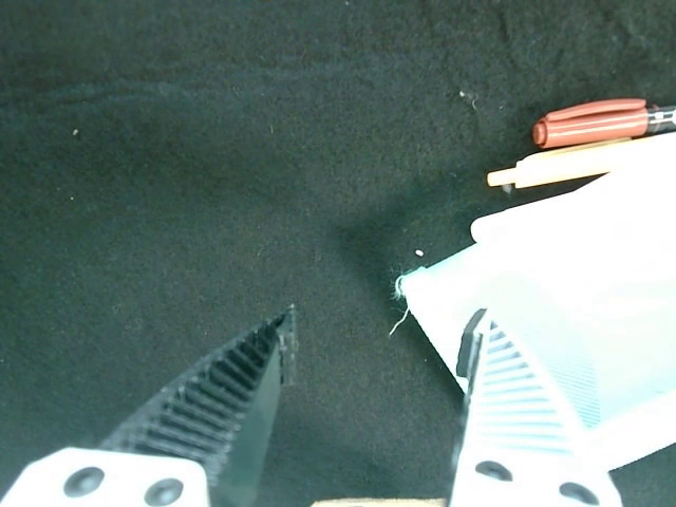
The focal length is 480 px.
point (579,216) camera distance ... 19 centimeters
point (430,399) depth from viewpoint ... 22 centimeters
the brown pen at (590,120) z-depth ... 19 centimeters
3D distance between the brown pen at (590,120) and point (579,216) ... 4 centimeters
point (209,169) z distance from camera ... 21 centimeters
